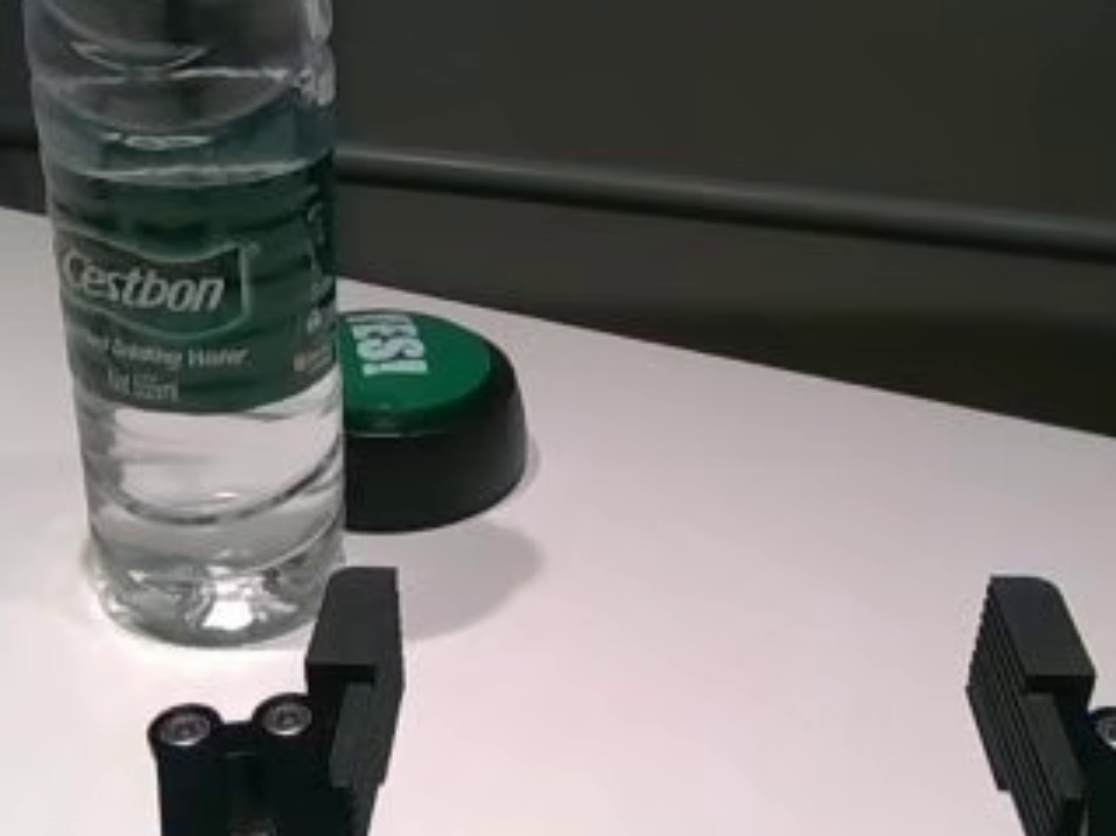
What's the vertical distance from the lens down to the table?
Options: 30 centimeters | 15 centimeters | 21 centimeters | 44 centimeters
21 centimeters
